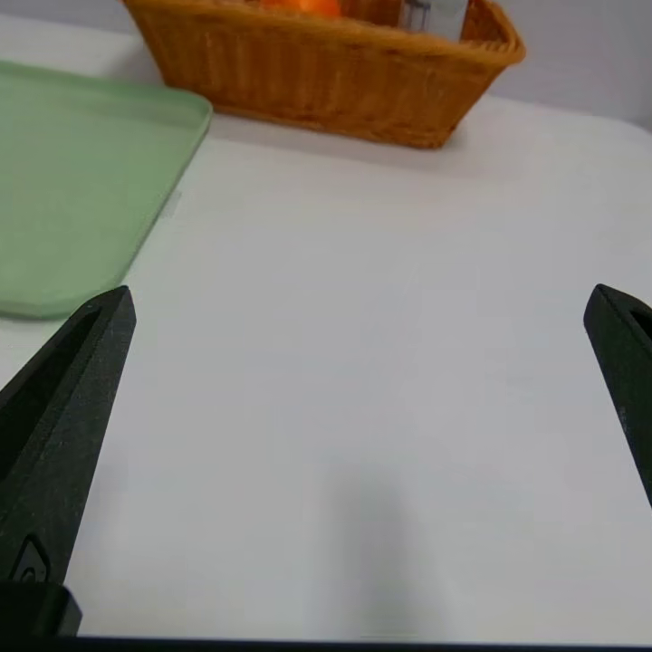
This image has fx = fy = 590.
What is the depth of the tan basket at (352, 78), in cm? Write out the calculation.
Real span ~ 24.4 cm
Edges: (162, 73), (499, 73)
Span in pixels = 499 - 162 = 337 px
Depth = focal length * real span / span in pixels = 590 * 24.4 / 337 = 42.7 cm
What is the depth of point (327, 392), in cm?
25.4
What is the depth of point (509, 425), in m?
0.254
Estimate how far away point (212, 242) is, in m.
0.328
